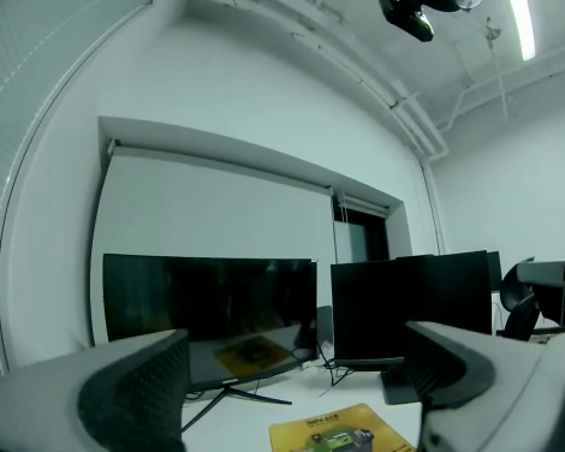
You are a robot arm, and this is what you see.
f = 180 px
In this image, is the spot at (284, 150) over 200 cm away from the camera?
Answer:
Nope
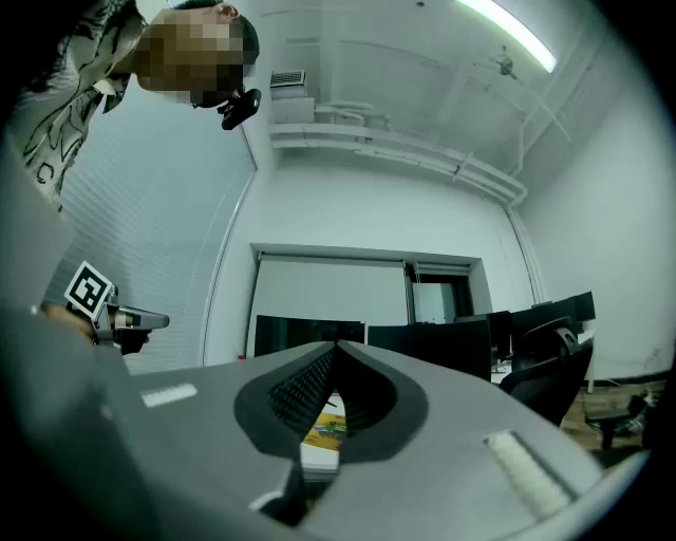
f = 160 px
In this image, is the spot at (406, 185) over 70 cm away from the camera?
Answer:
Yep
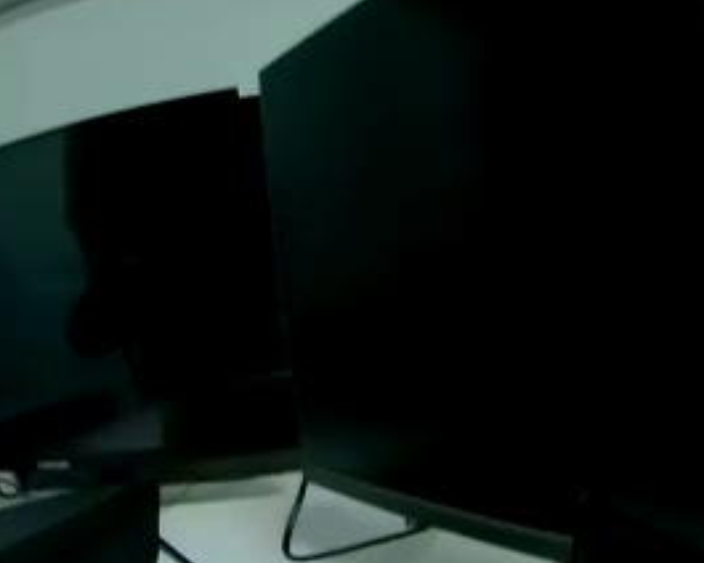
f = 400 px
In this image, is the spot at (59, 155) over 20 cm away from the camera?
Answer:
Yep
